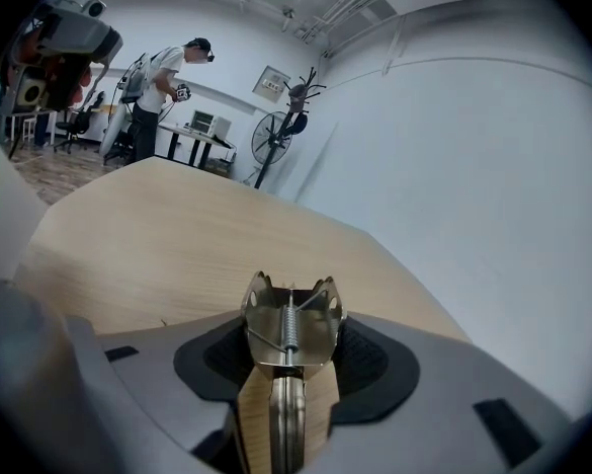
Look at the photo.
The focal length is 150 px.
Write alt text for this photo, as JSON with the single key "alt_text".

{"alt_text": "Fisheye view over a light wooden tabletop, with a shiny metal piece with a spring in the foreground and a person in a white shirt and dark cap standing in the white-walled room behind."}

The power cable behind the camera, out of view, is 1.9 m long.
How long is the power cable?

1.9 m

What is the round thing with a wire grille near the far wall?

It is a fan.

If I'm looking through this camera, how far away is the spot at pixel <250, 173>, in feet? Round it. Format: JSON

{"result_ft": 9}

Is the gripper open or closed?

The gripper is at least partly open, with a gap between its black fingers.

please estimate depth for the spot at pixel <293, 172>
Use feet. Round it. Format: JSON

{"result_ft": 6}

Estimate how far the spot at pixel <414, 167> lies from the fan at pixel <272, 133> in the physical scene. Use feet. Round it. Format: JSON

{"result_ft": 6}

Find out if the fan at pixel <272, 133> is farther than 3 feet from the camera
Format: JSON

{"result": true}

